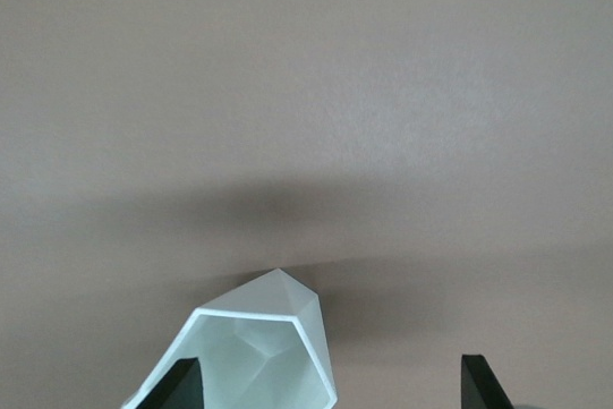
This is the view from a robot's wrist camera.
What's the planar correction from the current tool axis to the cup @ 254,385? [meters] left 0.049 meters and down 0.052 meters
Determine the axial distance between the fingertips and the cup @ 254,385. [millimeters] 78 millimeters
